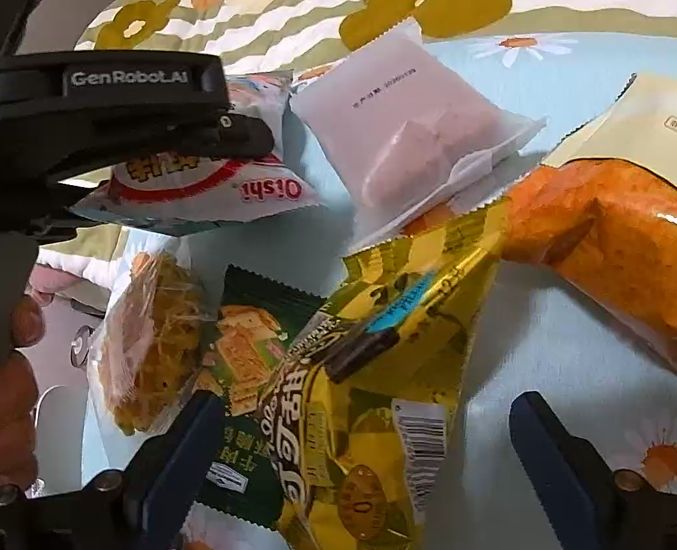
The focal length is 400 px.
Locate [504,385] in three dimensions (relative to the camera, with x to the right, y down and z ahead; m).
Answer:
(0.056, 0.038, 0.125)

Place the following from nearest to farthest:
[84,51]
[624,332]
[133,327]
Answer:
1. [84,51]
2. [624,332]
3. [133,327]

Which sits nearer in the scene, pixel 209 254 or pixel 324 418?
pixel 324 418

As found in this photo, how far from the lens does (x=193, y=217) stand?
0.157 meters

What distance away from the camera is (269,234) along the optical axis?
0.197 meters

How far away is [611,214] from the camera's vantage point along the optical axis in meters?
0.083

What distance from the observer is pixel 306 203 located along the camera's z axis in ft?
0.549

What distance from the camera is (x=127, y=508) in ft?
0.203

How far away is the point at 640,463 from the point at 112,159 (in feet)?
0.662

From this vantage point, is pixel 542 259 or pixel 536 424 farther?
pixel 542 259

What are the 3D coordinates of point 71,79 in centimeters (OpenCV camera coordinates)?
(-6.7, -4.9, 7.5)

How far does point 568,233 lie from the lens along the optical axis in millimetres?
97

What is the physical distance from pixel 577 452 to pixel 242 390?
0.117 metres

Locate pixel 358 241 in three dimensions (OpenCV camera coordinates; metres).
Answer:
(0.008, -0.013, 0.157)

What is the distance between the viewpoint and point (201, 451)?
0.303 feet

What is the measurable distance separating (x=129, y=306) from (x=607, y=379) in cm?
21.9

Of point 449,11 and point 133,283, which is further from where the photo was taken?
point 449,11

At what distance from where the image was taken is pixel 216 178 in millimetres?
153

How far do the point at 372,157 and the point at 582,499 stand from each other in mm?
128

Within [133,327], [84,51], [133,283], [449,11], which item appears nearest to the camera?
[84,51]

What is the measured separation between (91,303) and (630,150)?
1.110 m

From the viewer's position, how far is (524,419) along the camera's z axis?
0.095 meters
